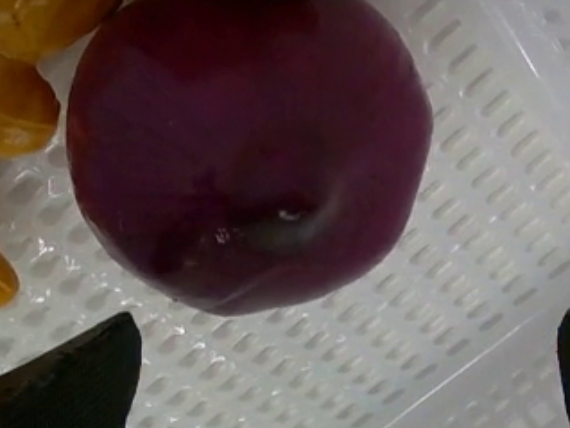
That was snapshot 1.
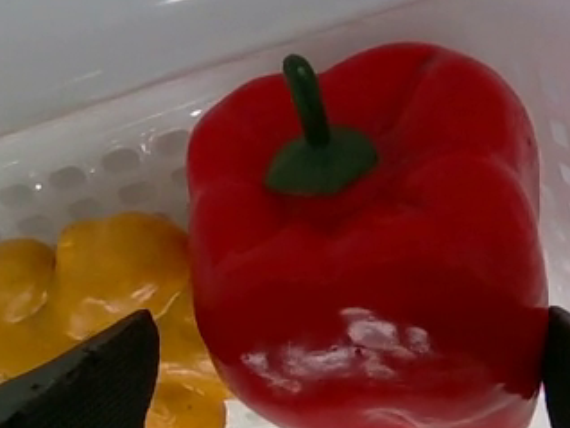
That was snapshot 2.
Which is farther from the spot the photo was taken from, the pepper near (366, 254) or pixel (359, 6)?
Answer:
pixel (359, 6)
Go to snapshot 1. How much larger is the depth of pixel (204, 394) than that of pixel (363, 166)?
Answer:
~107 millimeters
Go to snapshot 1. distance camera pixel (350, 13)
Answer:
~142 millimeters
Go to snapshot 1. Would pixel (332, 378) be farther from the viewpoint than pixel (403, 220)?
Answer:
yes
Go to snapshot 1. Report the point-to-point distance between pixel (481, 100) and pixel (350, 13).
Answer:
~78 millimeters
